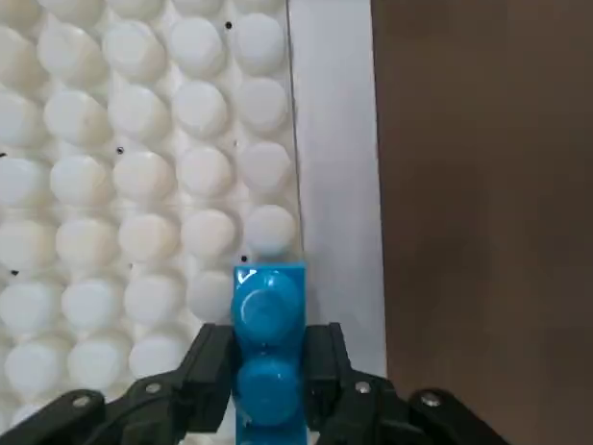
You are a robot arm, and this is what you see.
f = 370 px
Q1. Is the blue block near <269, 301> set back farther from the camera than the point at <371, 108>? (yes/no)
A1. No

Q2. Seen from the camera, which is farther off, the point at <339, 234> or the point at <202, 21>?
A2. The point at <339, 234>

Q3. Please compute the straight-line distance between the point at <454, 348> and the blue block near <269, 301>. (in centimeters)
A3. About 15.1 cm

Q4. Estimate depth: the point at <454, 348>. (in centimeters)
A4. About 22.8 cm

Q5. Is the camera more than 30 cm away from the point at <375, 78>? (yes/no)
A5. No

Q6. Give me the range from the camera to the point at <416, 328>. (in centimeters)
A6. About 22.5 cm

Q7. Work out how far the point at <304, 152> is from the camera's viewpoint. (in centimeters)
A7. About 20.6 cm

